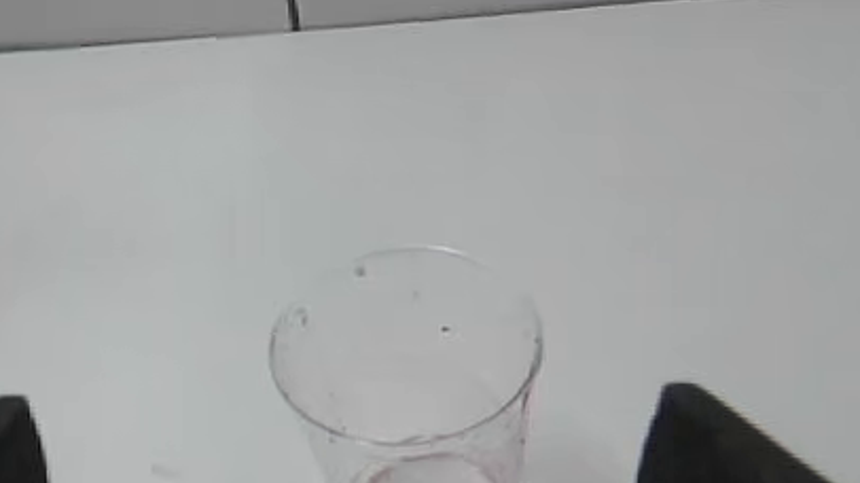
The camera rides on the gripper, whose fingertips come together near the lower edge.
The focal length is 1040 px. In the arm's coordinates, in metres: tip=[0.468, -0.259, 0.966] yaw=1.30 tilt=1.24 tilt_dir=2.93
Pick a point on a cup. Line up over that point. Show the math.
Cup: at (407, 418)
Spot straight below the gripper: below the image
Gap right in the image ≈ -0.006 m
Gap up in the image ≈ 0.153 m
Image right, in the arm's axes = (cos(yaw), sin(yaw)) = (cos(1.30), sin(1.30)) = (0.267, 0.964)
Image up, in the arm's axes = (-sin(yaw), cos(yaw)) = (-0.964, 0.267)
Move = gap right × image right + gap up × image up = -0.006 × (0.267, 0.964) + 0.153 × (-0.964, 0.267) = (-0.149, 0.035) m
New position = tip + move = (0.468, -0.259) + (-0.149, 0.035) = (0.319, -0.224) m
Distance to move = √((-0.149)² + 0.035²) = 0.153 m
Already lined up (within 0.02 m)? 0.153 ≥ 0.02, so no
